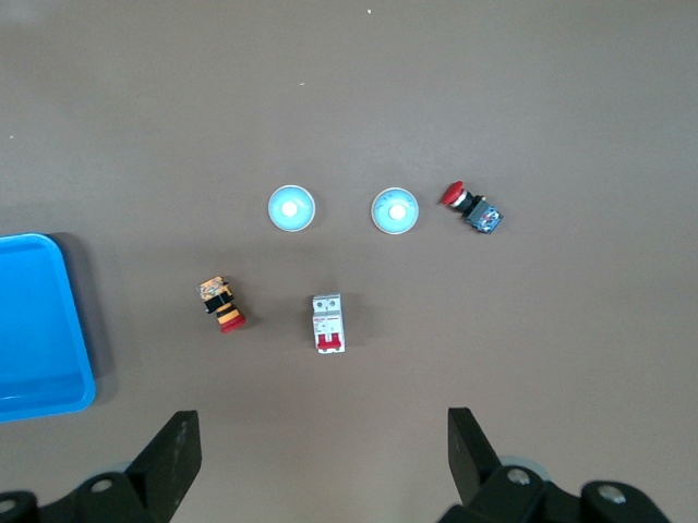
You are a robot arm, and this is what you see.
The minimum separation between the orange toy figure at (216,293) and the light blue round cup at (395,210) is 21.9 centimeters.
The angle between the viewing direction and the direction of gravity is 9°.
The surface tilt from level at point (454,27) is 0°.
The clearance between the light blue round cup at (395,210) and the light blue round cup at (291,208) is 7.7 centimeters.
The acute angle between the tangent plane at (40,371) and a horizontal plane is 1°.
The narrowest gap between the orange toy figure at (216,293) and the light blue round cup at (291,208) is 10.5 centimeters.
